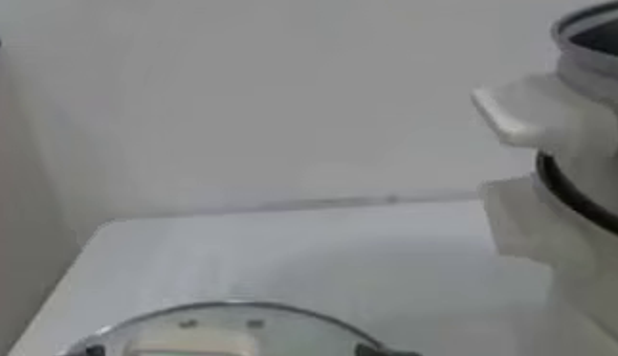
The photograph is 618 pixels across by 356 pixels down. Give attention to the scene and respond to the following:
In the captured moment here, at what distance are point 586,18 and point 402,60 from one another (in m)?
0.276

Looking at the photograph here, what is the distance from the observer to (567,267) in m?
0.324

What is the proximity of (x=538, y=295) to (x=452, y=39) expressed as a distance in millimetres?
264

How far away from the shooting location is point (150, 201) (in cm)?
71.7

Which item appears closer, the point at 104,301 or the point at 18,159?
the point at 104,301

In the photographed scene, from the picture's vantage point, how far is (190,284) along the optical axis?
56.2cm

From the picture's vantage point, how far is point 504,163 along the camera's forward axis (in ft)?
2.276

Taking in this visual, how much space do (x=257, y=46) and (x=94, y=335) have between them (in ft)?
1.096

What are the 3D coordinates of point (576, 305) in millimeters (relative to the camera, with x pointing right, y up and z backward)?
(133, -65, -340)

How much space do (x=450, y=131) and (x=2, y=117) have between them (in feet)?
1.630

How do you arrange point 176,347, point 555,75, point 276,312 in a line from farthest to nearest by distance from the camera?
point 276,312, point 176,347, point 555,75

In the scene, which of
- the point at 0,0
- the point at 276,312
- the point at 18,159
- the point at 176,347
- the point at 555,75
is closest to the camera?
the point at 555,75

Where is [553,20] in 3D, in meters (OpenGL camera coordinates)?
(0.225, 0.147, -0.643)

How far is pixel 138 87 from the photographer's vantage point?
26.49 inches

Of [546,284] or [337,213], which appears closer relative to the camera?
[546,284]

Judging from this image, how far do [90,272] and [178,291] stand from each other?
0.108 metres

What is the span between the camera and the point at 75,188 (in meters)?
0.714

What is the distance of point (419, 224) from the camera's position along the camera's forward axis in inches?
25.47

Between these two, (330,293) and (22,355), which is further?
(330,293)

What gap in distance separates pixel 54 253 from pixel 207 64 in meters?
0.310

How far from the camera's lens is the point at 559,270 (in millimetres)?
329

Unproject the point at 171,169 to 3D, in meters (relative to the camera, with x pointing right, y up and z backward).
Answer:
(-0.157, 0.010, -0.704)

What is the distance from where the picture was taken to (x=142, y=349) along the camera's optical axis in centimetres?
37.3
